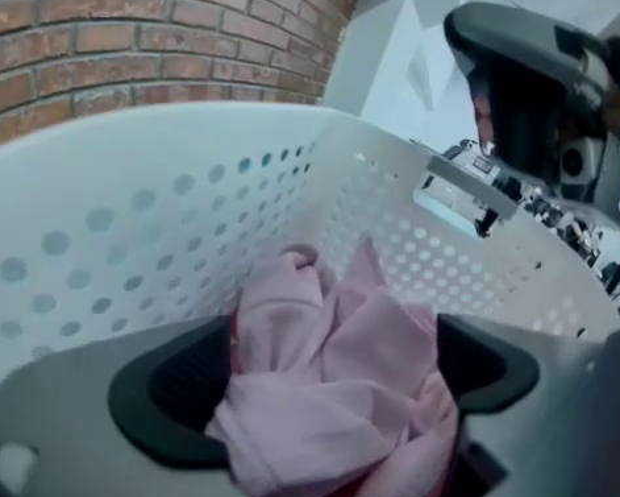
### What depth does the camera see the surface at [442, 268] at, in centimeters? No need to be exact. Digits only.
15

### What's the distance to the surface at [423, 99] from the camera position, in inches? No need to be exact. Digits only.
91

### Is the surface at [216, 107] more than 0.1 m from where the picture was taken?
no

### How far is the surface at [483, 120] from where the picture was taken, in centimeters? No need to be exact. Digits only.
9

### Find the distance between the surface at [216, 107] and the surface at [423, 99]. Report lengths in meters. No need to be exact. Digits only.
3.68

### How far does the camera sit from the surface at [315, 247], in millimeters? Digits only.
201

